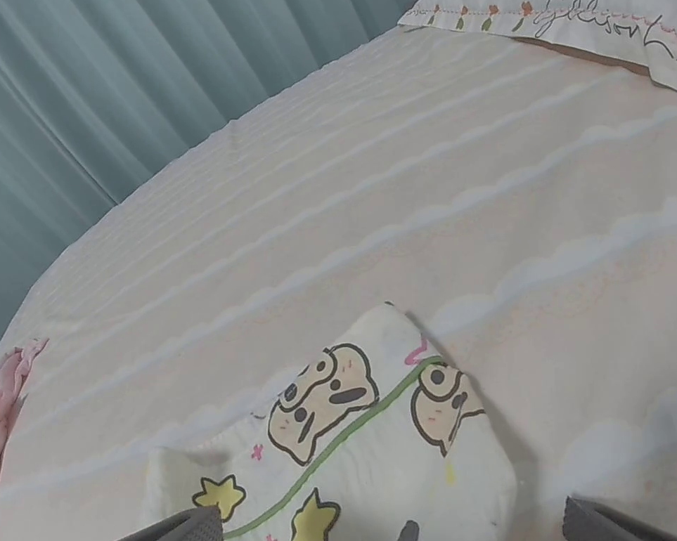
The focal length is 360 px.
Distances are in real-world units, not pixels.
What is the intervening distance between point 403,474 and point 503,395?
0.043 metres

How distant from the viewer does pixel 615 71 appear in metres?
0.226

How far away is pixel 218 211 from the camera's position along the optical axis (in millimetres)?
413

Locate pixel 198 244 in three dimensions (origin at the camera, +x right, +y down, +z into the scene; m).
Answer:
(-0.144, -0.029, 0.371)

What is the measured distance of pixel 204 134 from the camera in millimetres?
1328

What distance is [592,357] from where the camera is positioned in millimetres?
101

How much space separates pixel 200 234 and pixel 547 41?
0.408 m

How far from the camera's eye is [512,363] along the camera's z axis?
0.377 ft

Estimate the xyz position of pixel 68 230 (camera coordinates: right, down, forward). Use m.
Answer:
(-1.220, -0.215, 1.475)

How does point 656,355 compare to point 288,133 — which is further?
point 288,133

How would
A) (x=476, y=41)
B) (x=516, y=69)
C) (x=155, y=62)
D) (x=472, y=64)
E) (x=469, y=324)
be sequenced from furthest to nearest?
1. (x=155, y=62)
2. (x=476, y=41)
3. (x=472, y=64)
4. (x=516, y=69)
5. (x=469, y=324)

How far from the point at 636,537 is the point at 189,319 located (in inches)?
10.93

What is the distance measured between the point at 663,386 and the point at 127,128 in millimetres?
1600

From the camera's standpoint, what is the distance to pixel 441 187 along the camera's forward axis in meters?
0.217

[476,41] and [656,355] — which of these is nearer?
[656,355]

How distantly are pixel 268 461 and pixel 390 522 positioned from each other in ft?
0.202

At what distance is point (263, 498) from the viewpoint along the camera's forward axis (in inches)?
4.98

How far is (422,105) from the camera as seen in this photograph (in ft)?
1.111

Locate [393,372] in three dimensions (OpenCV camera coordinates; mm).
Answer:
(21, 40, 138)

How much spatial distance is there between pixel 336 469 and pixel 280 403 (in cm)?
4.7

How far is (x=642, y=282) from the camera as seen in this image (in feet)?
0.356

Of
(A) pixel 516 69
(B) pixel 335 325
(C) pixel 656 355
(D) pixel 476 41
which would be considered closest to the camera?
(C) pixel 656 355

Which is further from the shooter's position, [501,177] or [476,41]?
[476,41]
